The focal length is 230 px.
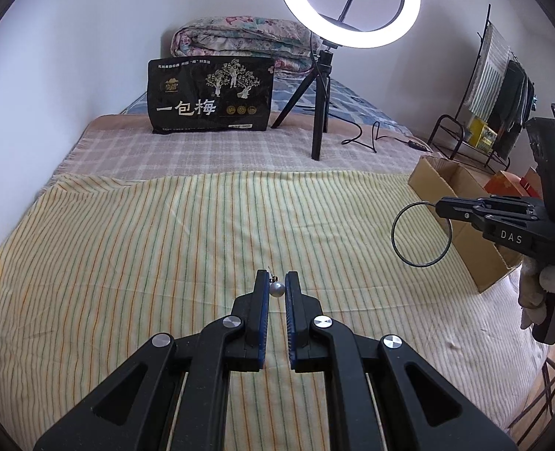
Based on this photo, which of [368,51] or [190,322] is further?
[368,51]

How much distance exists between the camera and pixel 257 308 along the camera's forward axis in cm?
8.8

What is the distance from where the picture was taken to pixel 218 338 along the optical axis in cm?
6.9

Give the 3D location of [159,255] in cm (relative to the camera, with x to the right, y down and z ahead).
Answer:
(-11.2, 2.9, 19.6)

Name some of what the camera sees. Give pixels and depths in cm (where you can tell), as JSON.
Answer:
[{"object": "small silvery-grey pearl earring", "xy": [276, 288], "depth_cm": 11.7}, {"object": "beige checked blanket", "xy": [201, 149], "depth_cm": 33.5}, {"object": "lit white ring light", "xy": [321, 109]}]

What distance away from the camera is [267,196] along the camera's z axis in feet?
0.918

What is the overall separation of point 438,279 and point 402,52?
1.897 m

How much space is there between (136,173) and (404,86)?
80.38 inches

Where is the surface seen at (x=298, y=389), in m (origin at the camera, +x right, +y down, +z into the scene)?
(0.017, 0.126, 0.140)

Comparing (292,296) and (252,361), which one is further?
(292,296)

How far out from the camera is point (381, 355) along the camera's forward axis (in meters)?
0.062

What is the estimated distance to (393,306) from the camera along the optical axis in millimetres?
199

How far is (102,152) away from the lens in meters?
0.296

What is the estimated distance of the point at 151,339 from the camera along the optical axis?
6.4 cm

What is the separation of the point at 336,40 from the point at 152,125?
0.365 m

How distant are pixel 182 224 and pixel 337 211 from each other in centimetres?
18.7

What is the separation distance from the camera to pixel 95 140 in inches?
12.42

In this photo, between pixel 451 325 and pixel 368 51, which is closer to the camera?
pixel 451 325
